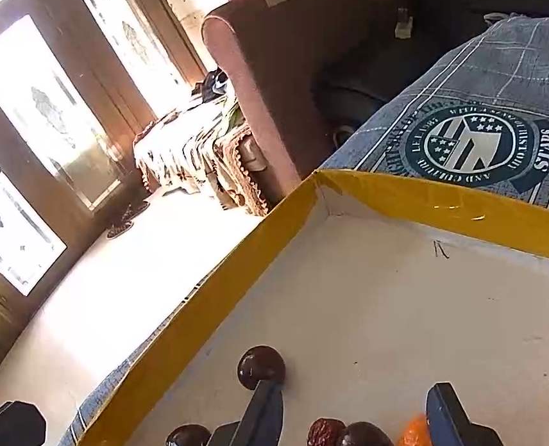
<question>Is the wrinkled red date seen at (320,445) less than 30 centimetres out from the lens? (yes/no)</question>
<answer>Yes</answer>
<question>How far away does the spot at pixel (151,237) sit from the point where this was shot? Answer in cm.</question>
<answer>231.6 centimetres from the camera.</answer>
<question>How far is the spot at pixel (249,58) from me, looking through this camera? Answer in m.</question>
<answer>Around 1.185 metres.</answer>
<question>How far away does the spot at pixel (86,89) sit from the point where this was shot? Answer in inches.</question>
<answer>About 104.2 inches from the camera.</answer>
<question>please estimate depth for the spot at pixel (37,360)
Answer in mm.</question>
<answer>Somewhere near 2116 millimetres.</answer>
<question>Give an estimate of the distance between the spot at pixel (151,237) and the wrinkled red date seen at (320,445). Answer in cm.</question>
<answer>Around 228.6 centimetres, point to point.</answer>
